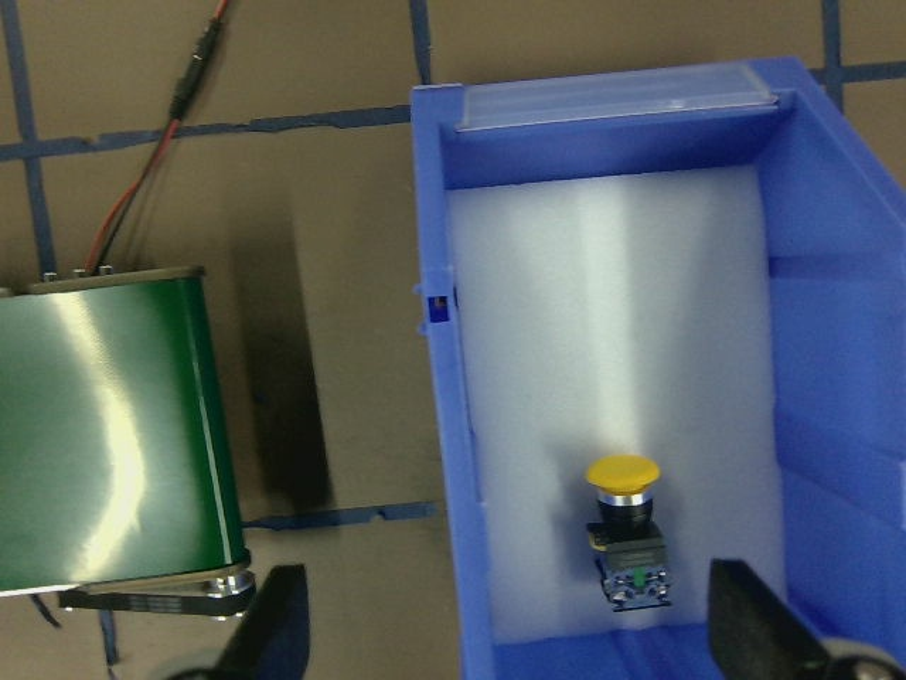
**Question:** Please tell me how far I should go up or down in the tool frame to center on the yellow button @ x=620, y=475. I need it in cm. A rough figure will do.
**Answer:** Move the gripper 4 centimetres down.

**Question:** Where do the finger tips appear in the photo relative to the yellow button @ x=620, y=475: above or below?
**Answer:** In the photo, the finger tips are below the yellow button @ x=620, y=475.

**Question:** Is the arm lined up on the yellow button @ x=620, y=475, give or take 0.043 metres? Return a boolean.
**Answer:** false

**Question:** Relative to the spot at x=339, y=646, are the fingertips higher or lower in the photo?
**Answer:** In the photo, the fingertips appear higher than the spot at x=339, y=646.

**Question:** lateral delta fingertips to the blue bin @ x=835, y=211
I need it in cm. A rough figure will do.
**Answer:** 16 centimetres right, approximately.

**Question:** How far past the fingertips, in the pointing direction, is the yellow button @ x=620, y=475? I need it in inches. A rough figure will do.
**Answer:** The yellow button @ x=620, y=475 is 8 inches ahead.

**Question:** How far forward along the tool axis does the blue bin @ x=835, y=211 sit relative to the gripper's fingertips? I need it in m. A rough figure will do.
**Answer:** About 0.16 metres.

